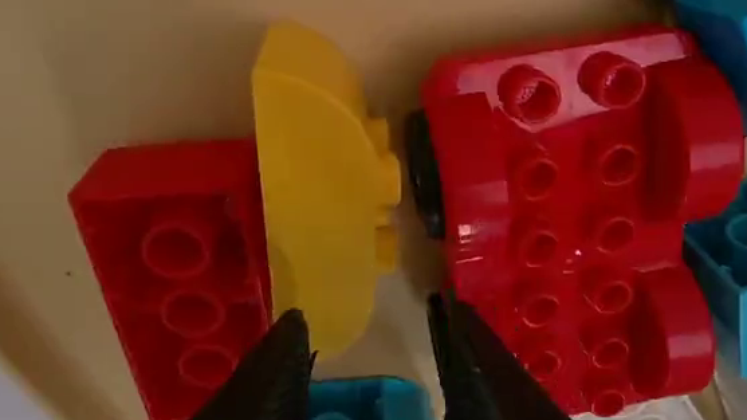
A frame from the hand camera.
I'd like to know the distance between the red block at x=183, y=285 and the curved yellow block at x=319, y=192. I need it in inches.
It comes to 1.4 in.
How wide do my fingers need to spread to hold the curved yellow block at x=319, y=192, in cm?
Something like 2.4 cm.
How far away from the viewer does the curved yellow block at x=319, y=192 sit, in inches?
Roughly 3.6 in from the viewpoint.
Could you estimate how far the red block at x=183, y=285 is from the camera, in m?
Its depth is about 0.100 m.
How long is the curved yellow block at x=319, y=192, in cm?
6.4 cm, roughly.
